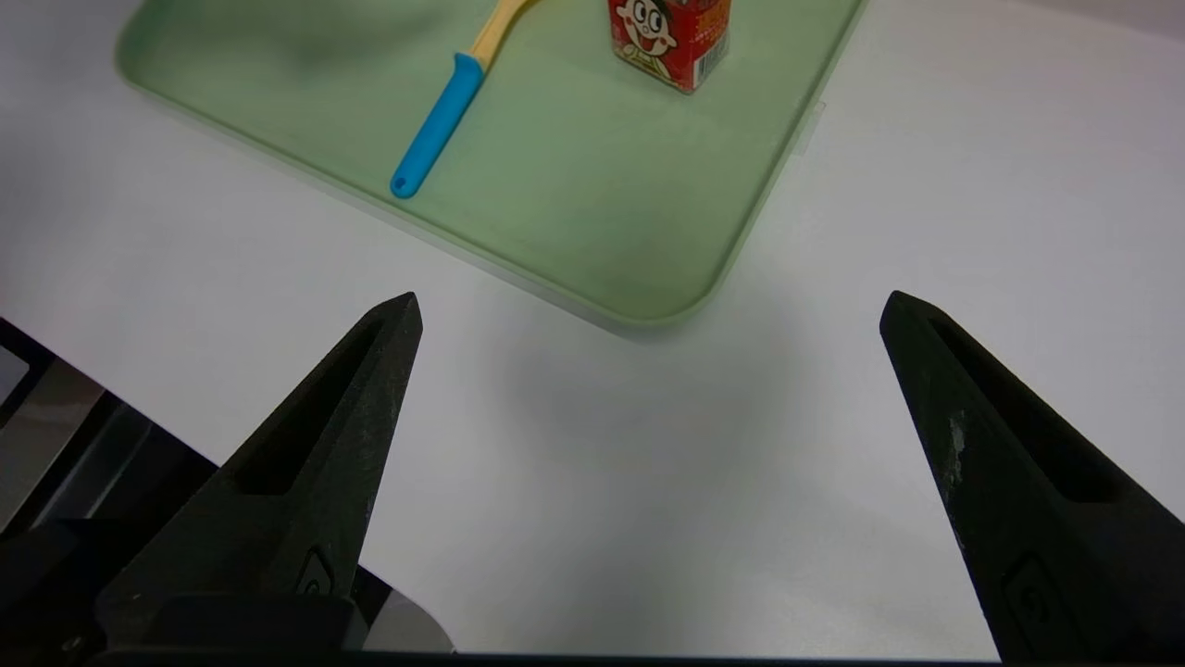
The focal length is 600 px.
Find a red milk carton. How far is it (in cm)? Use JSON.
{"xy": [668, 31], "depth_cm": 25.6}
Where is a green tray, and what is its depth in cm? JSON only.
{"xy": [598, 183], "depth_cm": 28.4}
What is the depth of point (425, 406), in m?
0.271
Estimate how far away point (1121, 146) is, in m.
0.252
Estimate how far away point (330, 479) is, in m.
0.080
